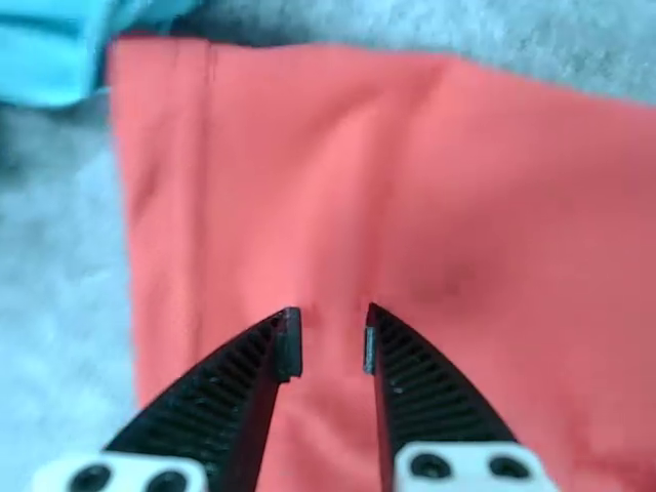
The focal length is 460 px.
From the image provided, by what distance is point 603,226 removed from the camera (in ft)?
0.410

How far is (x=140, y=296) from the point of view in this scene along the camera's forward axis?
135mm

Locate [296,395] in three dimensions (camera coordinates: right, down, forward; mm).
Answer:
(-6, 46, 140)

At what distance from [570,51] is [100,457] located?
0.125m

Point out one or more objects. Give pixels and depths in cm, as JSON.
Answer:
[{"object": "light blue cloth", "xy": [62, 50], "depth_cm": 10.1}, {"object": "red shirt", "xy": [410, 185], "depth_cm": 12.1}]

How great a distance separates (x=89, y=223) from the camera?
127 mm

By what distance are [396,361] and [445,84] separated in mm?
65

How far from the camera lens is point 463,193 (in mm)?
122

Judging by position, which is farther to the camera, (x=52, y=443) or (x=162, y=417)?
(x=52, y=443)

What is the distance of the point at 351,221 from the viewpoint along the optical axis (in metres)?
0.125

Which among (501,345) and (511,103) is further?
(501,345)

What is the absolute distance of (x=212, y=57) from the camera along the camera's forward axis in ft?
0.355

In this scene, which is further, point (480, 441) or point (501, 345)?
point (501, 345)

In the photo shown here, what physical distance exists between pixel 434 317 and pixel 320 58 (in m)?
0.076

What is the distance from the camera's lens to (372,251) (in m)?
0.128

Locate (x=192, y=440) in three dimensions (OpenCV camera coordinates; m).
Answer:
(-0.022, 0.034, 0.081)

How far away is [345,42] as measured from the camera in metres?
0.107
